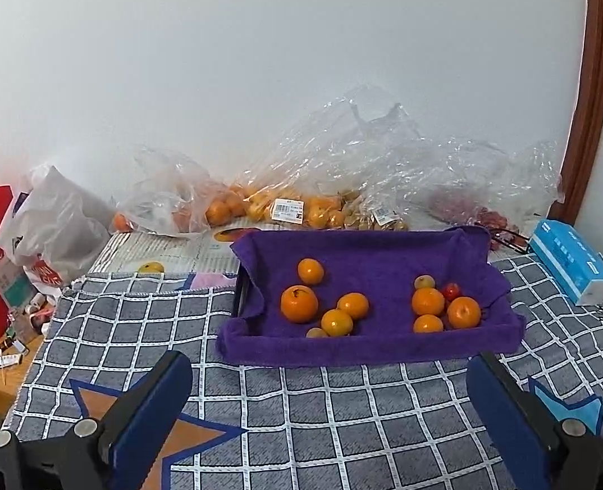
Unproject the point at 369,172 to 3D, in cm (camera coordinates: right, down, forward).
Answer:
(11.3, -12.3, 56.9)

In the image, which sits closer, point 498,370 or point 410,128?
point 498,370

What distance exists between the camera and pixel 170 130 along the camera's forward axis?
1.940ft

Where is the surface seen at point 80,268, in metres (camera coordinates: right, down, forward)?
(-0.435, 0.042, 0.575)

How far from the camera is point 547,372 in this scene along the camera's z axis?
0.997ft

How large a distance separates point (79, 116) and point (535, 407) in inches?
30.36

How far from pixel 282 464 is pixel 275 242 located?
1.016ft

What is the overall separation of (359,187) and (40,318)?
72.1 cm

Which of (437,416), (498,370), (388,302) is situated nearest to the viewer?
(498,370)

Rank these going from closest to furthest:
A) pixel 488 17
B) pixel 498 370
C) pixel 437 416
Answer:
pixel 498 370 < pixel 437 416 < pixel 488 17

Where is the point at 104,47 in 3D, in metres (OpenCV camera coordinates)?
(-0.377, -0.370, 0.493)

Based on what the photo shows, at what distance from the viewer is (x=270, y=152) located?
571mm

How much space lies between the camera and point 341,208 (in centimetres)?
58.5

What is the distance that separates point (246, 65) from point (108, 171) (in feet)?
1.149

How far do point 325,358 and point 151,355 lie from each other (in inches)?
7.64

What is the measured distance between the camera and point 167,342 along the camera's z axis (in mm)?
365

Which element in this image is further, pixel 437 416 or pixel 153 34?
pixel 153 34

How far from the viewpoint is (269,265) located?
47.8 centimetres

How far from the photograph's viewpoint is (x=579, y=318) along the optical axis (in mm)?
367

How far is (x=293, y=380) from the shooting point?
0.326 metres

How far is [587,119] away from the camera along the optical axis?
52.9 cm

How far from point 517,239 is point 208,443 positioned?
1.968ft

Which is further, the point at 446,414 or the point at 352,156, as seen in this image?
the point at 352,156
